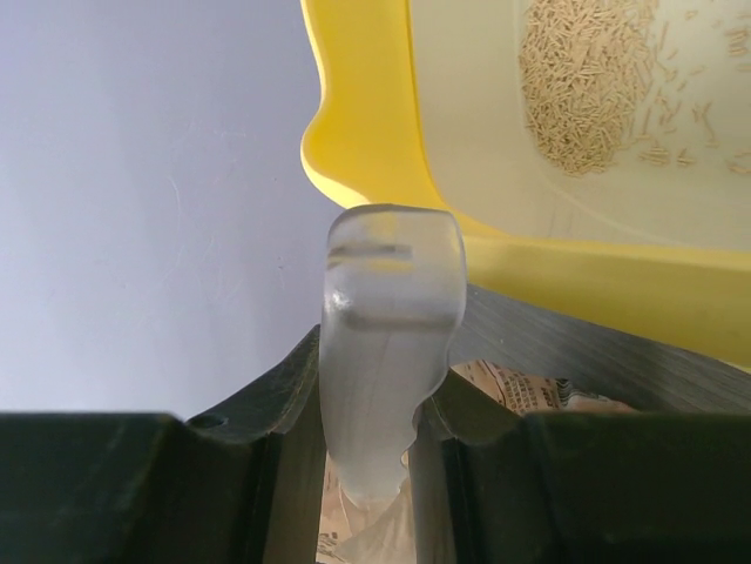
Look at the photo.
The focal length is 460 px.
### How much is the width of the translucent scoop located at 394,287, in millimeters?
approximately 26 millimeters

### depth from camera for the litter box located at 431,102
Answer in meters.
approximately 0.29 meters

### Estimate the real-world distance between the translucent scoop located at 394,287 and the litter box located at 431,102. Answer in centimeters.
approximately 24 centimeters

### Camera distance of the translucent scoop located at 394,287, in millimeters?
approximately 87 millimeters

